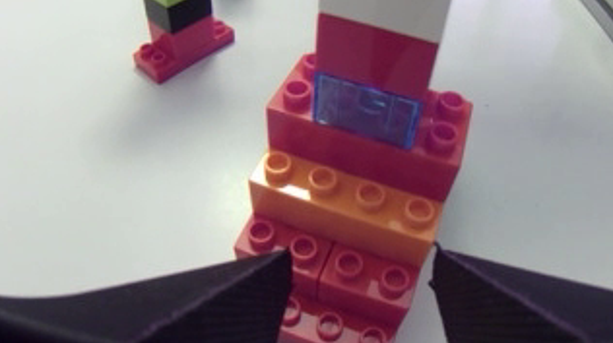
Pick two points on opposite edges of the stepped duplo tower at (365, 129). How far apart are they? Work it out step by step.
True span ≈ 6.3 cm
Edge pixels: (272, 97), (460, 163)
Apparent span = sqrt((460 - 272)^2 + (163 - 97)^2) = 199 px
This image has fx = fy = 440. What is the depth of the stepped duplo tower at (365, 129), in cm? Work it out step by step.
Distance from the camera = focal length * true span / apparent span = 440 * 6.3 / 199 = 13.9 cm
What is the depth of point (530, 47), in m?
0.321
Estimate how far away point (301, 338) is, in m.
0.145
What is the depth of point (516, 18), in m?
0.350
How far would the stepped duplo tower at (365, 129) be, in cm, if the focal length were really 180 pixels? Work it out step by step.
Distance from the camera = focal length * true span / apparent span = 180 * 6.3 / 199 = 5.7 cm
